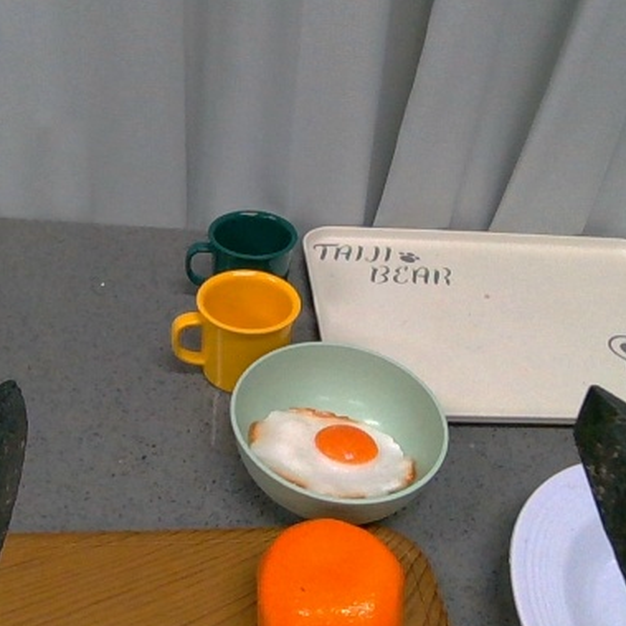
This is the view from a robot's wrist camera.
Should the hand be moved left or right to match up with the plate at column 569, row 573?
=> right
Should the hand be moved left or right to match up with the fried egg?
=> right
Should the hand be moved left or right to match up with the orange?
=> right
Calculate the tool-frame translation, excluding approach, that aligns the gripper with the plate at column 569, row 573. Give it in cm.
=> 17.5 centimeters right; 25.3 centimeters down
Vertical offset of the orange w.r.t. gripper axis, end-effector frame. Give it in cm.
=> 20.3 centimeters down
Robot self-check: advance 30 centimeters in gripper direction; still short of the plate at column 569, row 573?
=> no
